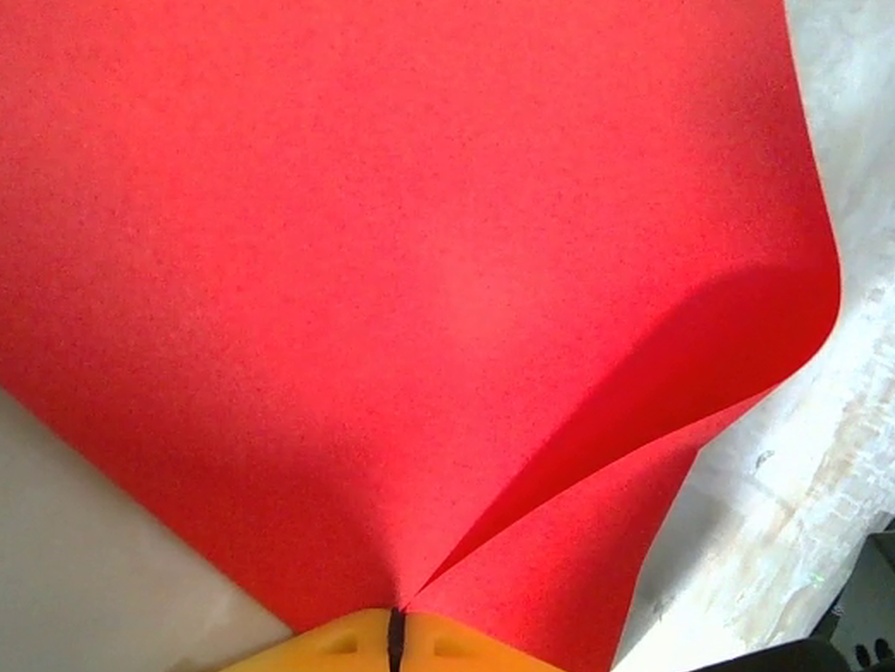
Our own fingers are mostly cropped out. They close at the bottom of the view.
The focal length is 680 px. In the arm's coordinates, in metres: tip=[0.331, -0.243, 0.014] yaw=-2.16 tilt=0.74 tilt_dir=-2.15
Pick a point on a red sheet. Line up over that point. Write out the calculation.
Red sheet: at (397, 282)
Where the gripper would land: (385, 640)
Error right in the picture ≈ 0.001 m
Error up in the picture ≈ 0.051 m
Picture right, in the arm's axes = (cos(yaw), sin(yaw)) = (cos(-2.16), sin(-2.16)) = (-0.556, -0.831)
Picture up, in the arm's axes = (-sin(yaw), cos(yaw)) = (0.831, -0.556)
Move = error right × picture right + error up × picture up = 0.001 × (-0.556, -0.831) + 0.051 × (0.831, -0.556) = (0.042, -0.029) m
Goal = tip + move = (0.331, -0.243) + (0.042, -0.029) = (0.373, -0.272) m
Length of the move = √(0.042² + (-0.029)²) = 0.051 m
Lined up before the move (within 0.02 m)? 0.051 ≥ 0.02, so no
